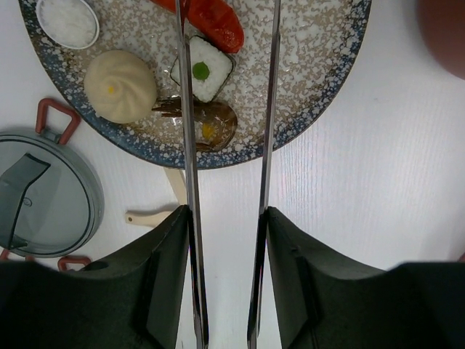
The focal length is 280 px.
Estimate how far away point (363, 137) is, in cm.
27.0
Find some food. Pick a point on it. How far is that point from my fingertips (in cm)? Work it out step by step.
Where the fingertips would meet: pixel (230, 213), depth ≈ 14.9 cm
Food: pixel (120, 87), depth ≈ 22.3 cm
Ahead = object depth - fingertip depth = 22.3 - 14.9 = 7.4 cm
Right of the fingertips ≈ -8.8 cm
Down from the fingertips ≈ -9.0 cm
Total distance = √(ahead² + right² + down²) = √(7.4² + (-8.8)² + (-9.0)²) = 14.6 cm
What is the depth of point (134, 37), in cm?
24.1
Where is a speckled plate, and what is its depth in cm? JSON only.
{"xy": [322, 30], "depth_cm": 23.2}
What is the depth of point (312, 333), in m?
0.07
